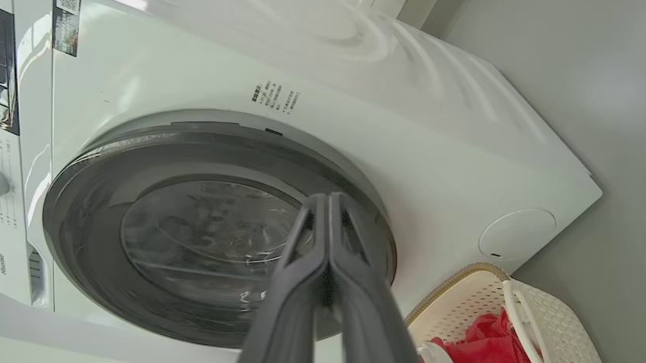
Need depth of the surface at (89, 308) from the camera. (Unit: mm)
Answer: 674 millimeters.
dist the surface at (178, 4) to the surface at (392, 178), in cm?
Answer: 32.7 centimeters.
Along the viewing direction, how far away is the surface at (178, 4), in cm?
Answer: 41.7 centimeters.
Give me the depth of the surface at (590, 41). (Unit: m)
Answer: 0.659 meters.
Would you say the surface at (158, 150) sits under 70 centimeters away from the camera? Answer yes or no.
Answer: Yes.
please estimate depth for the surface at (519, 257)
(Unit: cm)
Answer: 59.6 centimeters.
